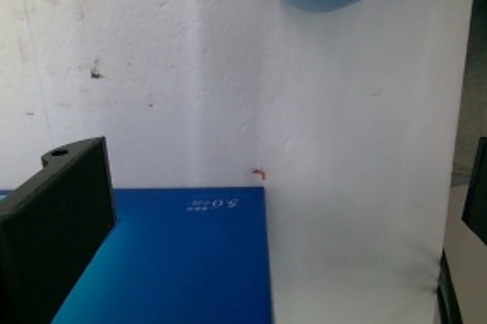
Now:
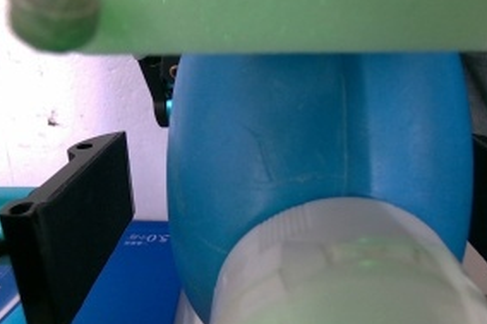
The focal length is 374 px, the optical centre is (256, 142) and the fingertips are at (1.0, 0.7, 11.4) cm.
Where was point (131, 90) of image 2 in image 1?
[185, 28]
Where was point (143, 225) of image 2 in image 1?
[205, 191]
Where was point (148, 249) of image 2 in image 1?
[216, 213]
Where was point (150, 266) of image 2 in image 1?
[223, 230]
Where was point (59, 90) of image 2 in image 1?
[102, 34]
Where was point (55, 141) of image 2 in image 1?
[100, 96]
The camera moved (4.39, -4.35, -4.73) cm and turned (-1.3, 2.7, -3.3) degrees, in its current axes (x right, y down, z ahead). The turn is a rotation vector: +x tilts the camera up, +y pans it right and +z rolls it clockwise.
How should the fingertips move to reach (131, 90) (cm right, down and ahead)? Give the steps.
In image 1: (185, 28)
Lens distortion: small
With the camera's turn undone = (185, 28) rotated by (1.3, -2.7, 3.3) degrees = (173, 13)
Parallax in y = 13 - 90 = -77 px
Pixels from centre = 13 - 142 = -129 px
Depth = (focal length * move down - pixels from centre * move ahead) / parallax = (374 * (-4.35) - (-129) * (-4.73)) / (-77) = (-1626.9 - 610.17) / (-77) = -2237.07 / (-77) = 29.1 cm
Right of the camera = (x - centre x) * depth / focal length = (131 - 256) * 29.1 / 374 = -9.7 cm
Down from the camera = (y - centre y) * depth / focal length = (90 - 142) * 29.1 / 374 = -4.0 cm
Offset = (right, down, depth) - fingertips = (-9.7, -4.0, 29.1) - (1.0, 0.7, 11.4) = (-10.7, -4.7, 17.7) cm
If I closed now, would that point be between the fingertips? no
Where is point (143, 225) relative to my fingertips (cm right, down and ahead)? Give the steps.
In image 1: (205, 191)
Lens distortion: small
With the camera's turn undone = (205, 191) rotated by (1.3, -2.7, 3.3) degrees = (185, 179)
Parallax in y = 179 - 225 = -46 px
Pixels from centre = 179 - 142 = 37 px
Depth = (focal length * move down - pixels from centre * move ahead) / parallax = (374 * (-4.35) - 37 * (-4.73)) / (-46) = (-1626.9 - (-175.01)) / (-46) = -1451.89 / (-46) = 31.6 cm
Right of the camera = (x - centre x) * depth / focal length = (143 - 256) * 31.6 / 374 = -9.5 cm
Down from the camera = (y - centre y) * depth / focal length = (225 - 142) * 31.6 / 374 = 7.0 cm
Offset = (right, down, depth) - fingertips = (-9.5, 7.0, 31.6) - (1.0, 0.7, 11.4) = (-10.5, 6.3, 20.2) cm
If I closed now, would that point be between the fingertips? no
